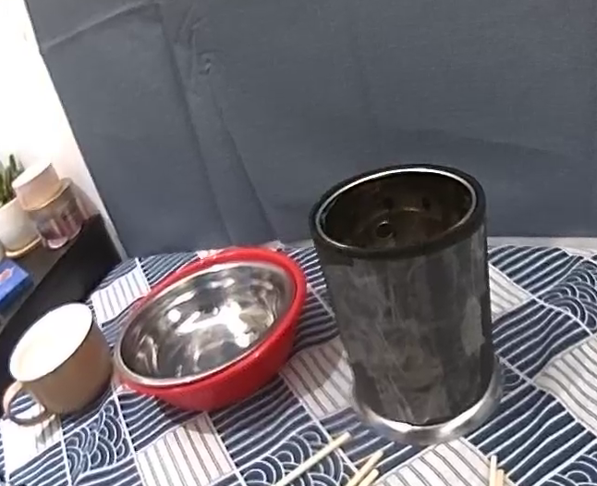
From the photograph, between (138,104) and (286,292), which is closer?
(286,292)

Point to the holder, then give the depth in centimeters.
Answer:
[409,315], 32.3 centimeters

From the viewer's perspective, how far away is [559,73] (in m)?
0.43

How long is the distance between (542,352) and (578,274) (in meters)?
0.11

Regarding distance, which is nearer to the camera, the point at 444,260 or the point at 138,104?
the point at 444,260

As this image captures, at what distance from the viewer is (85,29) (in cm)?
57.8

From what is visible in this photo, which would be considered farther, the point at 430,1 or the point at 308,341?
the point at 308,341

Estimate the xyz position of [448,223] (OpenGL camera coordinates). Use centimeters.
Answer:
(9.9, 1.4, -37.3)

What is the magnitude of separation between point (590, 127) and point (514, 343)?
205 mm

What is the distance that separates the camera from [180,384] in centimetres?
41.2

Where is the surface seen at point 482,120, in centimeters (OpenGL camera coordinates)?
(15.7, 11.4, -48.7)

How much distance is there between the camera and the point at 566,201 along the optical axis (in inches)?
19.62

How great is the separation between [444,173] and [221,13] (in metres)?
0.29

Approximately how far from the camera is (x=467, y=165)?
51.9 centimetres

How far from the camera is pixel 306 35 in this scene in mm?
502

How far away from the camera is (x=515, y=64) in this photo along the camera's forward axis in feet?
1.47

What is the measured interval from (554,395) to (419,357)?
12.1cm

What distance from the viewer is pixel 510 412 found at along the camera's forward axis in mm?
377
